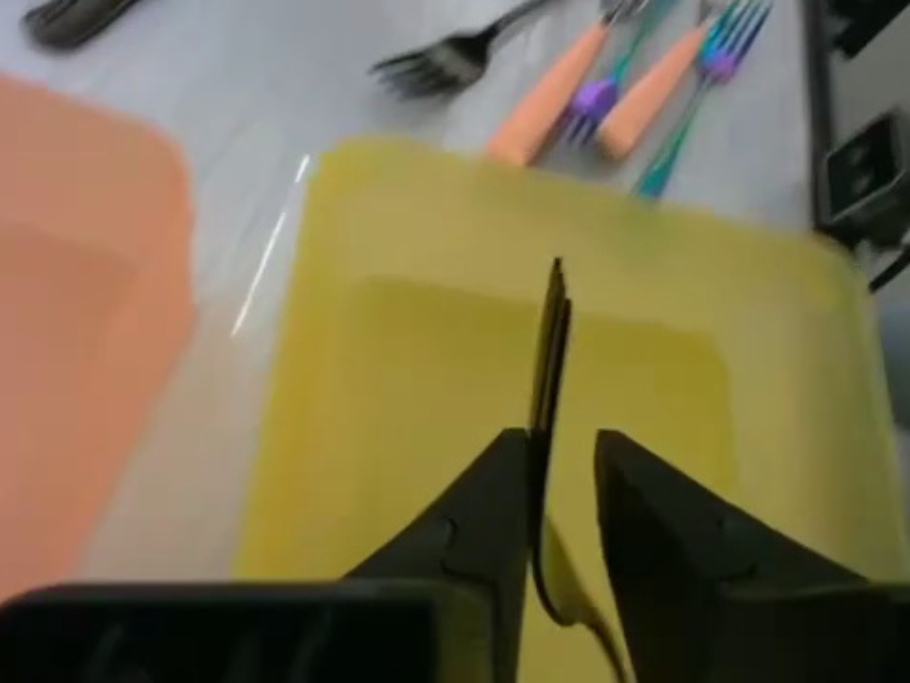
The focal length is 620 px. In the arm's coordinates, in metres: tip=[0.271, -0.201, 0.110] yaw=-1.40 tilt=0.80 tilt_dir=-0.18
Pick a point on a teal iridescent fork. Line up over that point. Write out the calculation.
Teal iridescent fork: pixel (723, 54)
Where the gripper would land: (426, 523)
Gap right in the picture ≈ 0.146 m
Gap up in the picture ≈ 0.248 m
Picture right, in the arm's axes = (cos(yaw), sin(yaw)) = (cos(-1.40), sin(-1.40)) = (0.170, -0.985)
Picture up, in the arm's axes = (-sin(yaw), cos(yaw)) = (0.985, 0.170)
Move = gap right × picture right + gap up × picture up = 0.146 × (0.170, -0.985) + 0.248 × (0.985, 0.170) = (0.269, -0.102) m
New position = tip + move = (0.271, -0.201) + (0.269, -0.102) = (0.540, -0.303) m
Length of the move = √(0.269² + (-0.102)²) = 0.288 m
Lined up already (within 0.02 m)? 0.288 ≥ 0.02, so no
